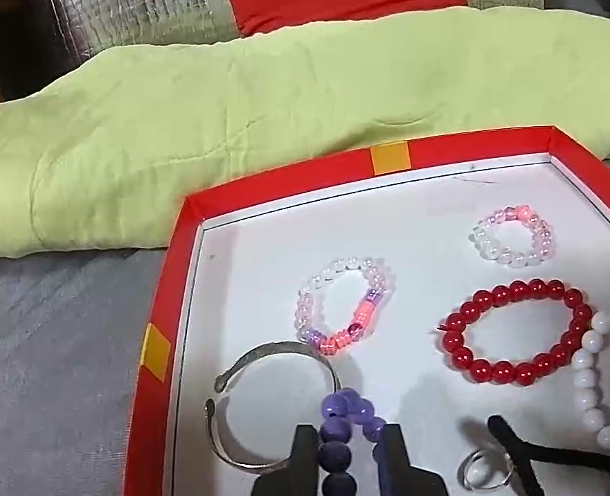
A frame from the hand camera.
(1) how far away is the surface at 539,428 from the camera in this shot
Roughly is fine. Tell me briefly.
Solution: Maybe 130 mm.
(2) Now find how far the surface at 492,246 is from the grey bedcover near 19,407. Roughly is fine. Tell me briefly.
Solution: I get 298 mm.
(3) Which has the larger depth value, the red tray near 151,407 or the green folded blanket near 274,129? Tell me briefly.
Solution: The green folded blanket.
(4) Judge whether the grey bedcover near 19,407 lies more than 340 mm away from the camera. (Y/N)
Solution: N
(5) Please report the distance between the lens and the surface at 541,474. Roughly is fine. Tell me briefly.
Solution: Roughly 116 mm from the viewpoint.
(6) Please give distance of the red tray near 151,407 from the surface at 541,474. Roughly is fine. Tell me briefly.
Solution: They're about 161 mm apart.
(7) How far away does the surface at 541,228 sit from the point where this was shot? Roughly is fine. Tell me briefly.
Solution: Maybe 213 mm.
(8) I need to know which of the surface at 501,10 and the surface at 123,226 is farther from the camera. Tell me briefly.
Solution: Probably the surface at 501,10.
